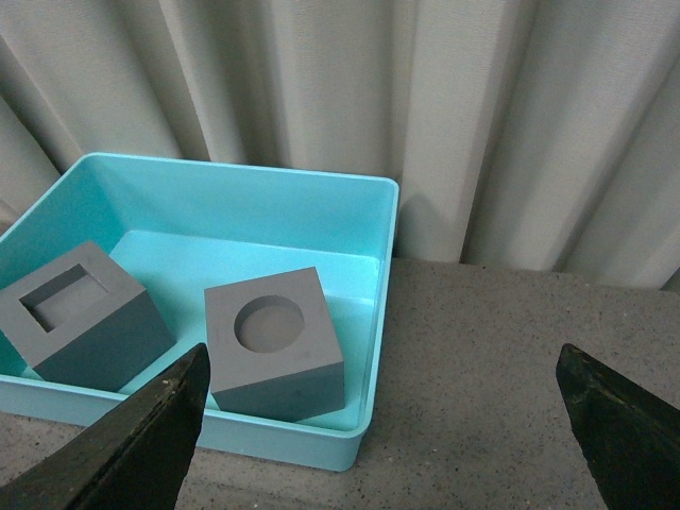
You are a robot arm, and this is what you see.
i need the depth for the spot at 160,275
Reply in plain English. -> The estimated depth of the spot at 160,275 from the camera is 44.9 cm.
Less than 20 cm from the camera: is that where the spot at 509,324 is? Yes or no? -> No.
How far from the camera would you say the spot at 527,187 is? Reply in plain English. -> Looking through the camera, the spot at 527,187 is about 40.7 cm away.
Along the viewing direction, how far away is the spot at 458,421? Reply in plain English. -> The camera sees the spot at 458,421 at a depth of 34.0 cm.
